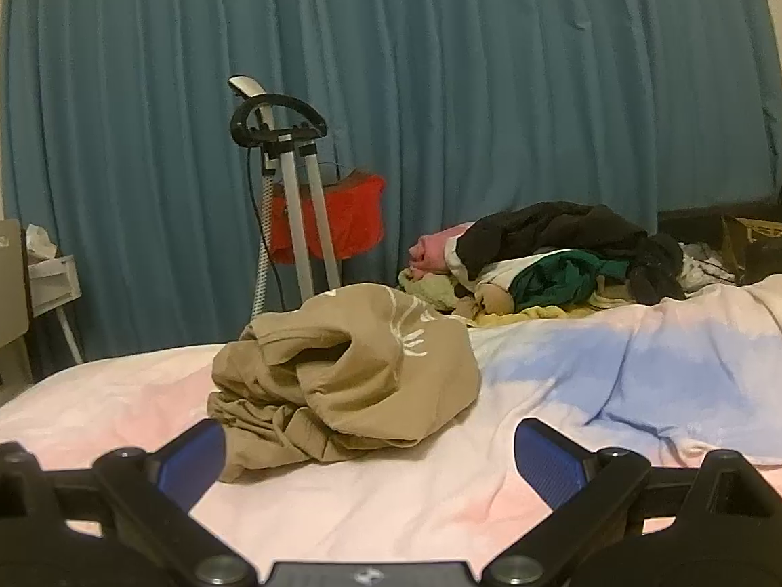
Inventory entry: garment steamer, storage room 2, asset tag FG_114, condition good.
Need the crumpled tan garment at (343, 380)'s length. [millimetres] Answer in JSON.
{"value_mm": 264}
How wide should I open the fingers to get around the crumpled tan garment at (343, 380), in millimetres? Answer in JSON.
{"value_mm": 138}
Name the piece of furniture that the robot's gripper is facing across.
The gripper is facing across a bed.
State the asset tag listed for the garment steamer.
The asset tag listed for the garment steamer is FG_114.
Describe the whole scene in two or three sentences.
A crumpled tan garment lies on a bed with pale pink, white and blue bedding, between the dark jaws of a gripper. Behind it are a heap of mixed clothes and an upright device with metal poles and a hose, with something red beside it. Blue-green curtains cover the background.
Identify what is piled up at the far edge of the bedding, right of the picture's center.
It is a heap of clothes and fabrics in several colors, including black, green and pink.
